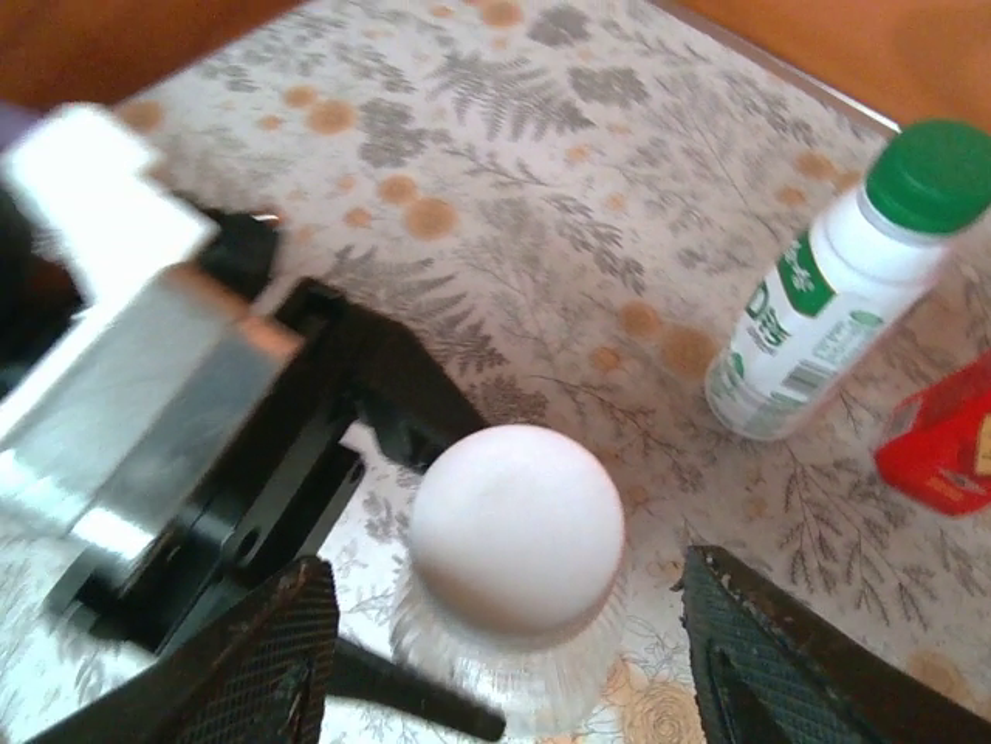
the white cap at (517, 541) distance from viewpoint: 4.0 in
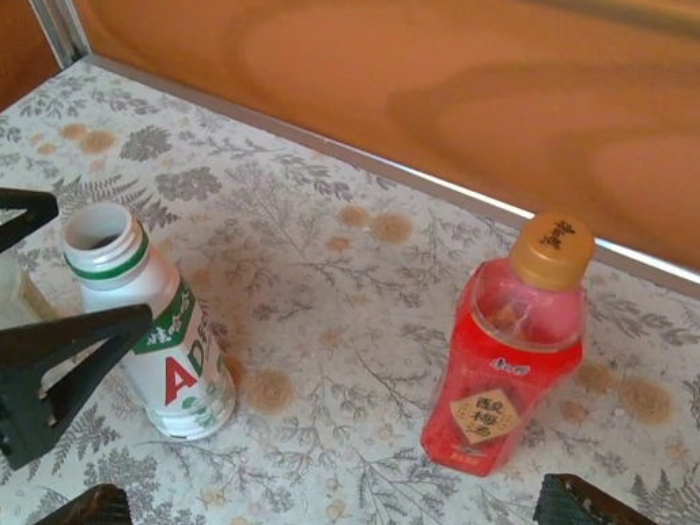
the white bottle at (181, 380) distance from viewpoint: 13.0 in
